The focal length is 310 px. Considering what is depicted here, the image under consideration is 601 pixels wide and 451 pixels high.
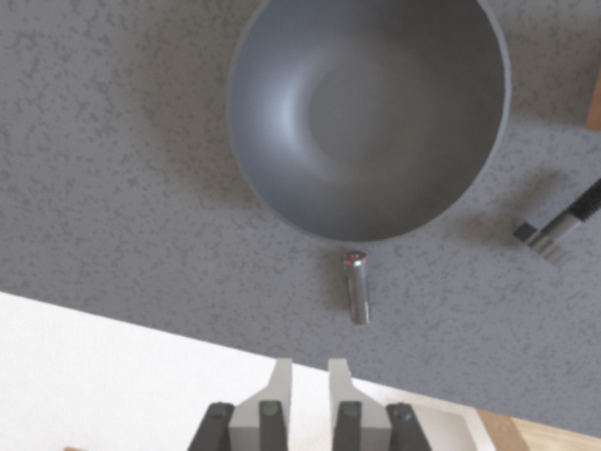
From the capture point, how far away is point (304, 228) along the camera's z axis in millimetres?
206

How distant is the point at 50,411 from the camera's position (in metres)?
1.622

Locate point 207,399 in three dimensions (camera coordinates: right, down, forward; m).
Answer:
(-0.450, 0.844, 1.530)

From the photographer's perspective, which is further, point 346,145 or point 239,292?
point 239,292

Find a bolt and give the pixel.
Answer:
(566,223)

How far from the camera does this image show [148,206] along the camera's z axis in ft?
0.836

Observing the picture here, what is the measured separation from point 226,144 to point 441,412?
173.3 centimetres

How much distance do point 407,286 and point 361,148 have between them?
13.1 cm

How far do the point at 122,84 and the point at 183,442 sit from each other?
199.1 centimetres

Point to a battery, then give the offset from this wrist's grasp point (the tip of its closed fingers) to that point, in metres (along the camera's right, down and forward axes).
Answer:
(357, 286), offset (0.043, -0.003, 0.141)

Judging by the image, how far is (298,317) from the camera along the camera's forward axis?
0.293 m

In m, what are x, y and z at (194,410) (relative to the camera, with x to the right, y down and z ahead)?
(-0.523, 0.920, 1.569)

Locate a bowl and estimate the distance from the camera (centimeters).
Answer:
(367, 112), 21.2 centimeters

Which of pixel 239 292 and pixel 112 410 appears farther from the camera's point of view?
pixel 112 410

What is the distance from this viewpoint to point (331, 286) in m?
0.277

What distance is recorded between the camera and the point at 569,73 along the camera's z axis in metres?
0.198

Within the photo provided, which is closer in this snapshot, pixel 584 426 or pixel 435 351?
pixel 435 351

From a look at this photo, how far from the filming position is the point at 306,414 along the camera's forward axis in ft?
5.062

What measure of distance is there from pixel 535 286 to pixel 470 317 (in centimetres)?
6.1

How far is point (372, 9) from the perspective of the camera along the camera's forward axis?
17.6 centimetres
